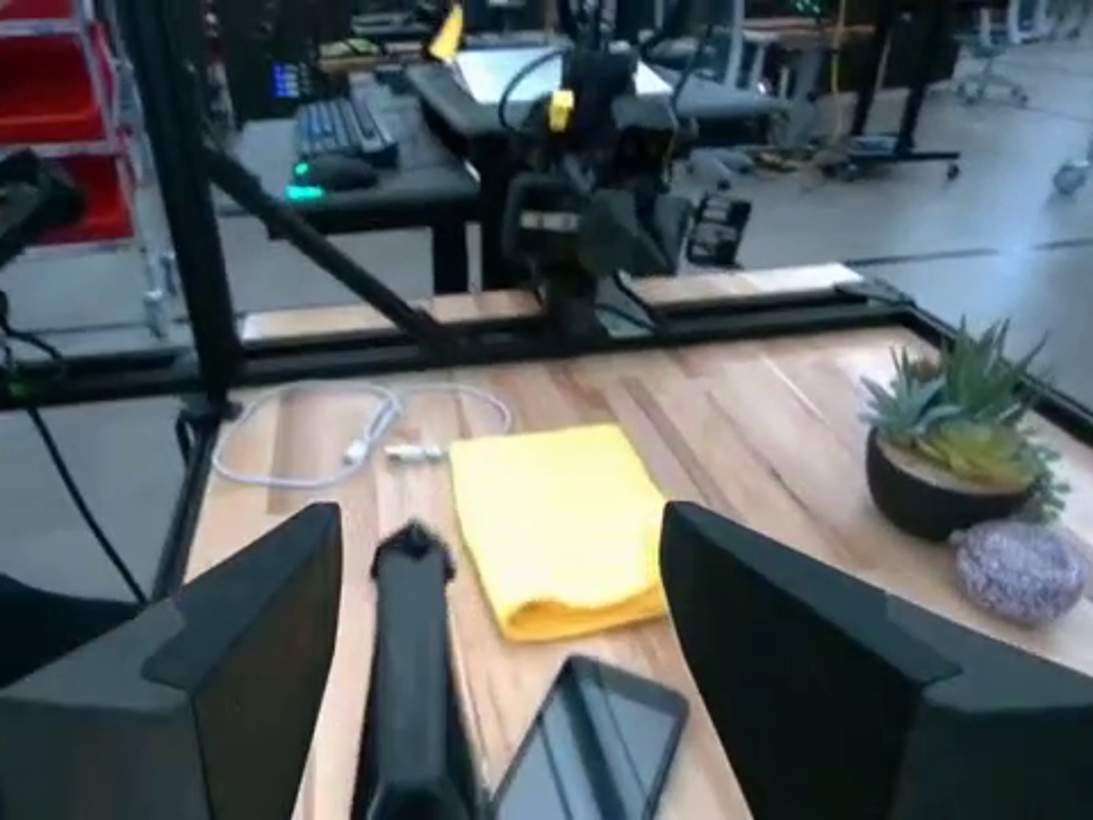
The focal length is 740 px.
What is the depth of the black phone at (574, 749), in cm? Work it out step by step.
Real size ≈ 7.5 cm
Opposite edges: (526, 733), (664, 779)
Size in pixels = √((664 − 526)² + (779 − 733)²) = 145 px
Distance = focal length × real size / size in pixels = 740 × 7.5 / 145 = 38.3 cm
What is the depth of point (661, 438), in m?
0.647
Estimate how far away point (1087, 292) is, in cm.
286.1
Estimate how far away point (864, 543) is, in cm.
52.4
